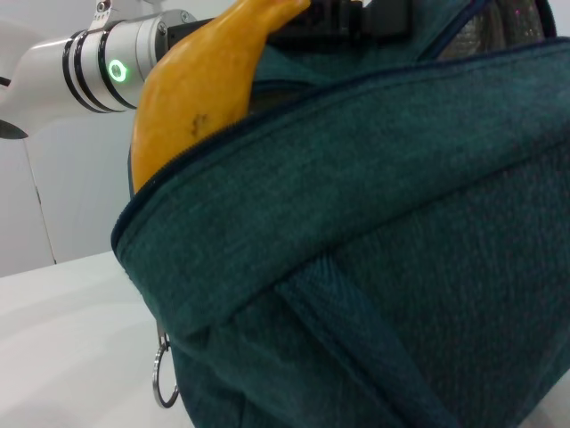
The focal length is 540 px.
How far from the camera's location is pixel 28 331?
0.47 m

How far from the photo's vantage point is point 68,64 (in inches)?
14.28

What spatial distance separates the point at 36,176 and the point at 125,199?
0.642 feet

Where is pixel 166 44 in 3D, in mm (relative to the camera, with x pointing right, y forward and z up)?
(-76, 331, 105)

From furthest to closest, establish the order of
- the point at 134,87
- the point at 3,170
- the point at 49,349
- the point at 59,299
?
1. the point at 3,170
2. the point at 59,299
3. the point at 49,349
4. the point at 134,87

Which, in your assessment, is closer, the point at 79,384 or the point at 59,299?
the point at 79,384

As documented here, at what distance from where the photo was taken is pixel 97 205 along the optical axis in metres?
1.27

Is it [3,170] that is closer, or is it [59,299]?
[59,299]

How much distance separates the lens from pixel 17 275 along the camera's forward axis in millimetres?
621

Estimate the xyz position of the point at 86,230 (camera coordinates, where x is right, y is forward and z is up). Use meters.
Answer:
(-0.477, 1.270, -0.033)

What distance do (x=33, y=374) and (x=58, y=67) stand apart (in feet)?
0.71

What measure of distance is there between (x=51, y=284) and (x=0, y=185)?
2.382 feet

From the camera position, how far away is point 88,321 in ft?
1.56

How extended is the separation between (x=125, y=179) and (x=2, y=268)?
32.9 centimetres

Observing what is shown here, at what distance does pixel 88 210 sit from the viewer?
49.84 inches

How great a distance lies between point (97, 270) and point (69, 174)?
705mm

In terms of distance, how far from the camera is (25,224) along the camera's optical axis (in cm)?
121.5

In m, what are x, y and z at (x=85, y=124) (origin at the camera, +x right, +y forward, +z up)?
(-0.468, 1.237, 0.209)

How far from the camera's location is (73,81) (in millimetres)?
365

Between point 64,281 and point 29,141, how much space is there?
2.394 feet

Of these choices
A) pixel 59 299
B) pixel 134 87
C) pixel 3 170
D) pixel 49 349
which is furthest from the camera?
pixel 3 170

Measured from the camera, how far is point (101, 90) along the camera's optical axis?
36.0cm

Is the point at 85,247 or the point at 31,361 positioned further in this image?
the point at 85,247
